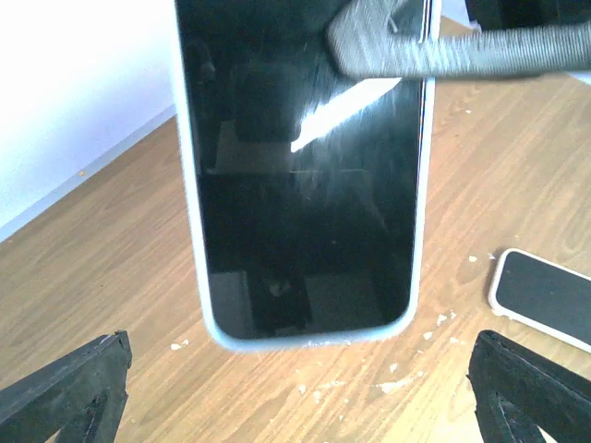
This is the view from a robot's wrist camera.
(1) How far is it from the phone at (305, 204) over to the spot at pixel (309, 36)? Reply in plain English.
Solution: Measured point to point, the phone at (305, 204) and the spot at pixel (309, 36) are 4.8 cm apart.
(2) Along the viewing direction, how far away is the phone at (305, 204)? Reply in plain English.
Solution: From the viewpoint of this photo, the phone at (305, 204) is 11.4 cm away.
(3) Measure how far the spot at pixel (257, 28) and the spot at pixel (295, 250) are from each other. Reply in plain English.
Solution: distance from the spot at pixel (257, 28) to the spot at pixel (295, 250) is roughly 6.6 cm
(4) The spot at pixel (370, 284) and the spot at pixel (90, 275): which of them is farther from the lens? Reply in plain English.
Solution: Between the spot at pixel (370, 284) and the spot at pixel (90, 275), the more distant from the lens is the spot at pixel (90, 275).
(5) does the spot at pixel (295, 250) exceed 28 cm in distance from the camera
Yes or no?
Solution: no
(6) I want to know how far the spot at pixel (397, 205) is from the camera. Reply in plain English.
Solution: The z-distance from the camera to the spot at pixel (397, 205) is 11.8 cm.
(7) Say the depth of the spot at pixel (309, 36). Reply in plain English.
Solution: In camera coordinates, the spot at pixel (309, 36) has a depth of 9.9 cm.
